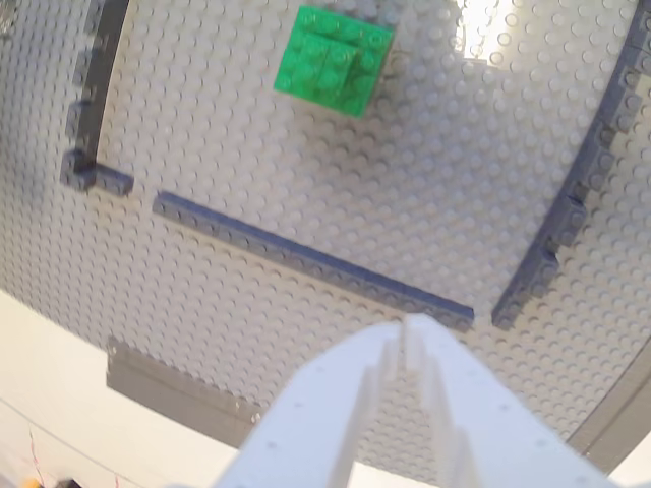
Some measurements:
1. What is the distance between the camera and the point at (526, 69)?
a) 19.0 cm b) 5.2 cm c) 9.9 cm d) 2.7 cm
a) 19.0 cm
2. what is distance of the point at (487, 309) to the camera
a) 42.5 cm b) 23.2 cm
b) 23.2 cm
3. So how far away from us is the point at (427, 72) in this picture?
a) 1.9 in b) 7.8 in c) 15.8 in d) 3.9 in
b) 7.8 in
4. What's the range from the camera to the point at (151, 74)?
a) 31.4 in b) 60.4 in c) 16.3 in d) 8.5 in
d) 8.5 in
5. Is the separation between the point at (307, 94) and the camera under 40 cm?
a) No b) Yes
b) Yes
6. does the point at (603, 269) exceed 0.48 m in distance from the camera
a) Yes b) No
b) No
